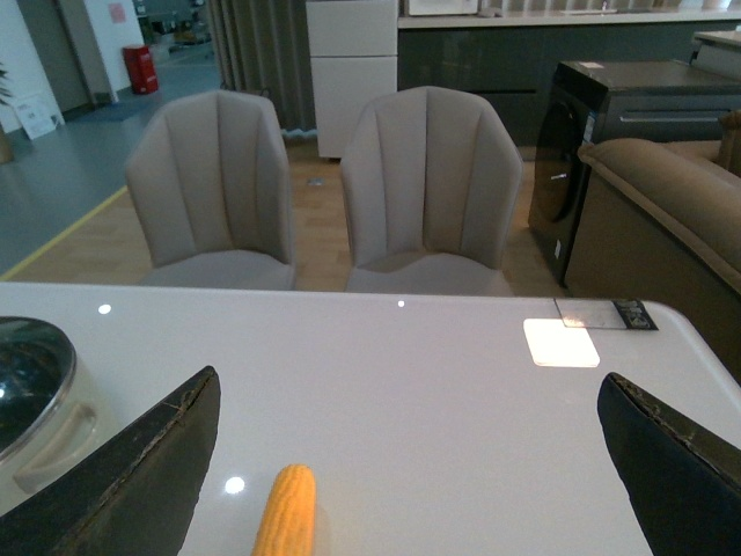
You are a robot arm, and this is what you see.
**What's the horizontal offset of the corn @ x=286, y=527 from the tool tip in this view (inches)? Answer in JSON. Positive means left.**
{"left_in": 3.0}

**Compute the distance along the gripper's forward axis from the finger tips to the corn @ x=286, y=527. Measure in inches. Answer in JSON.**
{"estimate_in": 5.7}

